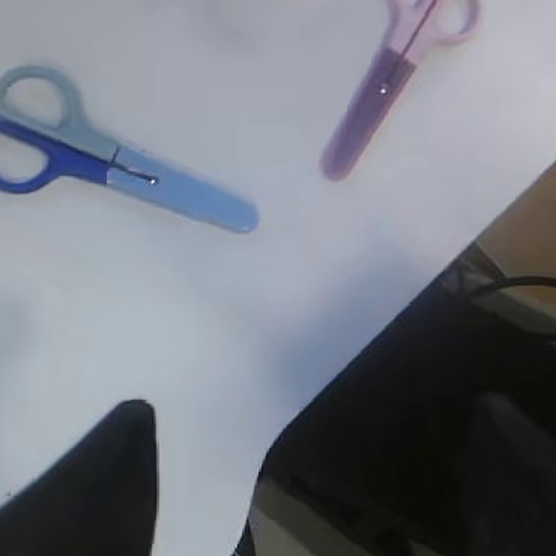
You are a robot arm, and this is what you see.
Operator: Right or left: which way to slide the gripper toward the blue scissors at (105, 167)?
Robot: Left
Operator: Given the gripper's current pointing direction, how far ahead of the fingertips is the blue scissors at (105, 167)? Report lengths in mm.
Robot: 209 mm
